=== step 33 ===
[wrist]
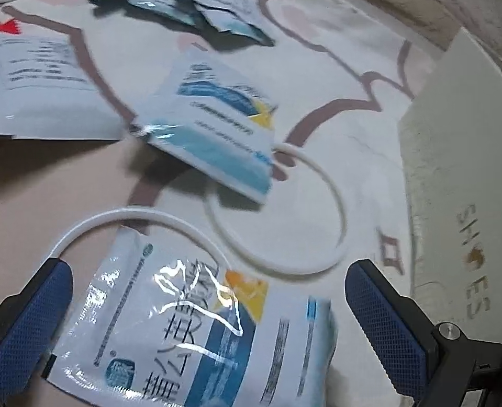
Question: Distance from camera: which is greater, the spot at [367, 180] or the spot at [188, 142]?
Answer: the spot at [367, 180]

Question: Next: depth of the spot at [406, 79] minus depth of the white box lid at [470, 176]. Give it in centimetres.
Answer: roughly 17.4 centimeters

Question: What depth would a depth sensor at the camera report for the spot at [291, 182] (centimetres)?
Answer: roughly 17.4 centimeters

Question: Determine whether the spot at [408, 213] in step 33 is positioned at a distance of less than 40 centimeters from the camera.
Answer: yes

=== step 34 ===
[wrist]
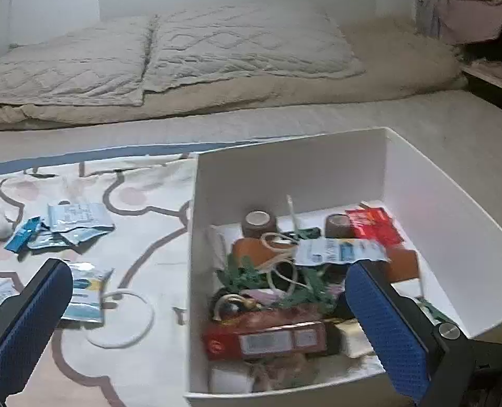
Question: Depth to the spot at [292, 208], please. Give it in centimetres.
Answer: roughly 41.8 centimeters

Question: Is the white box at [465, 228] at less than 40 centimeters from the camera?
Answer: yes

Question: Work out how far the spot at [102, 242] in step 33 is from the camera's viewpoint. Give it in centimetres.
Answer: roughly 11.6 centimeters

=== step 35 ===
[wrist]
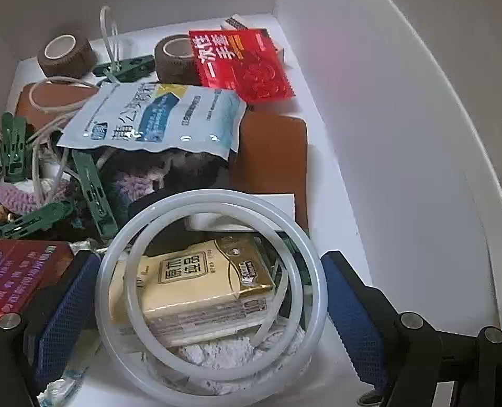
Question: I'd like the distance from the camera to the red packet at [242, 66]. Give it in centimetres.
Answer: roughly 20.0 centimeters

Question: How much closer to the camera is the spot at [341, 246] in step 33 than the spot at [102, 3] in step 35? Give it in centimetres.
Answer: 3.2 centimeters

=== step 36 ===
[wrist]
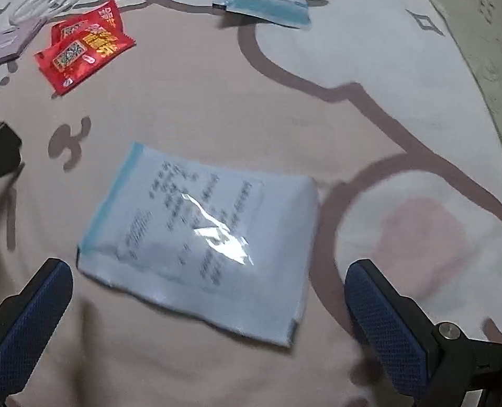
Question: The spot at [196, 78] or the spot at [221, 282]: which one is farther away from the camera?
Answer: the spot at [196, 78]

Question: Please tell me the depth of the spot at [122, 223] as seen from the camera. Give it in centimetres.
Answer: roughly 13.9 centimeters

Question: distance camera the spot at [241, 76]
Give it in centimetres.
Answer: roughly 17.4 centimeters

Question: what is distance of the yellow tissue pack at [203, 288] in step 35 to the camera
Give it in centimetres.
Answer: roughly 12.5 centimeters

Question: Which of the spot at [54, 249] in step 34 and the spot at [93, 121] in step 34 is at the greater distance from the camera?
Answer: the spot at [93, 121] in step 34

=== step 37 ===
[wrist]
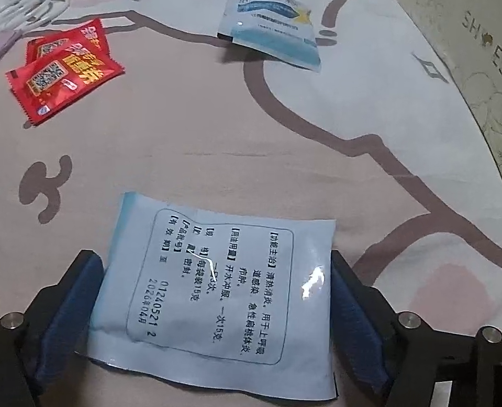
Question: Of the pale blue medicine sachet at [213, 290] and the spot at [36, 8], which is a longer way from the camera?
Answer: the spot at [36, 8]

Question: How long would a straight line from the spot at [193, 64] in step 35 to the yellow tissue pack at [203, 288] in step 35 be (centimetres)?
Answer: roughly 14.2 centimeters

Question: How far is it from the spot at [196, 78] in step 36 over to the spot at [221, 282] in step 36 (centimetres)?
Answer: roughly 11.8 centimeters

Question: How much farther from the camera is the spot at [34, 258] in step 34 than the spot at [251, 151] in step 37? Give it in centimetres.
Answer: 21.6 centimeters

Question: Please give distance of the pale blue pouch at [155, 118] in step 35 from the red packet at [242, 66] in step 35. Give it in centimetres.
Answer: roughly 7.6 centimeters

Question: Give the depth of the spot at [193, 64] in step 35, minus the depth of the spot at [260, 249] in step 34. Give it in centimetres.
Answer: -16.3 centimeters

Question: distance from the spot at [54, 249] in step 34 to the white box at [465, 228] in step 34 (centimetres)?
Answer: roughly 49.1 centimeters

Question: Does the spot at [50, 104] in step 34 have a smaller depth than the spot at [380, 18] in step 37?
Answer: no

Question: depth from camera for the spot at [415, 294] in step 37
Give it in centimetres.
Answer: roughly 11.7 centimeters

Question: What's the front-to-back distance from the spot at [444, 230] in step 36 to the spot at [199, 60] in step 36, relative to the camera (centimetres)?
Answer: roughly 5.6 centimeters

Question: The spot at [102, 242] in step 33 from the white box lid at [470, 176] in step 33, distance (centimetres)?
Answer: roughly 19.0 centimeters

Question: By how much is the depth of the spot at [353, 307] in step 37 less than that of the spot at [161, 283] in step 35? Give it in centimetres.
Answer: 3.8 centimeters

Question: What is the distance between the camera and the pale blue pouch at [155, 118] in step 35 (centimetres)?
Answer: roughly 15.8 centimeters

